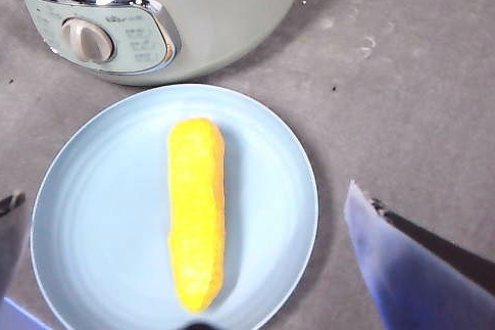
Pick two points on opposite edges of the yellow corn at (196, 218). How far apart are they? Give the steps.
True span ~ 12.7 cm
Opposite edges: (196, 119), (196, 311)
Span in pixels = 311 - 119 = 192 px
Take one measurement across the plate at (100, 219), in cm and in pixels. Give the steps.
True span ~ 19.9 cm
Opposite edges: (31, 252), (316, 187)
Span in pixels = sqrt((316 - 31)**2 + (252 - 187)**2) = 292 px
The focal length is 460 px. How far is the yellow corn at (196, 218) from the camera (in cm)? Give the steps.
Depth = focal length * true span / span in pixels = 460 * 12.7 / 192 = 30.4 cm
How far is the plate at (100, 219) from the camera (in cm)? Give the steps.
Depth = focal length * true span / span in pixels = 460 * 19.9 / 292 = 31.3 cm
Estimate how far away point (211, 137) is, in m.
0.32
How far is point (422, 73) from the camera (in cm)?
36.3
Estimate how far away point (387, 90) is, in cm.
36.0
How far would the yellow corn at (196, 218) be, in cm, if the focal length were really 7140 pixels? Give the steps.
Depth = focal length * true span / span in pixels = 7140 * 12.7 / 192 = 472.3 cm
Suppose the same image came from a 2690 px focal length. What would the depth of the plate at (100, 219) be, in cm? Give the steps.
Depth = focal length * true span / span in pixels = 2690 * 19.9 / 292 = 183.3 cm
